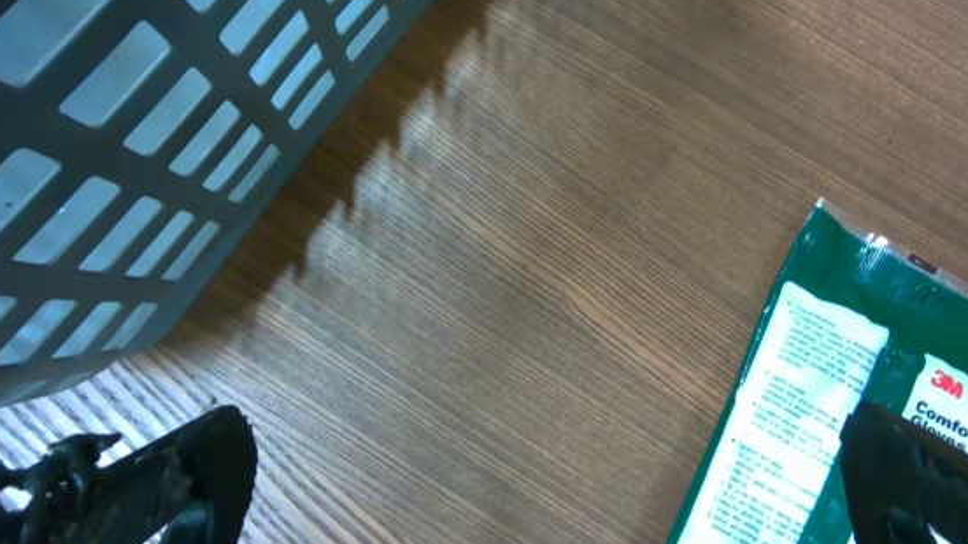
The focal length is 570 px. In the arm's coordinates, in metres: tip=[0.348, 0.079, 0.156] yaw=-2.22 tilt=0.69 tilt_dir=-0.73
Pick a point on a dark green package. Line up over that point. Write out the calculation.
Dark green package: at (879, 332)
Spot straight below the gripper: (524, 394)
Gap right in the picture ≈ 0.165 m
Gap up in the picture ≈ 0.029 m
Picture right, in the arm's axes = (cos(yaw), sin(yaw)) = (cos(-2.22), sin(-2.22)) = (-0.605, -0.797)
Picture up, in the arm's axes = (-sin(yaw), cos(yaw)) = (0.797, -0.605)
Move = gap right × picture right + gap up × picture up = 0.165 × (-0.605, -0.797) + 0.029 × (0.797, -0.605) = (-0.077, -0.149) m
Target = tip + move = (0.348, 0.079) + (-0.077, -0.149) = (0.271, -0.070) m
Length of the move = √((-0.077)² + (-0.149)²) = 0.168 m
Lined up before moving (within 0.02 m)? 0.168 ≥ 0.02, so no
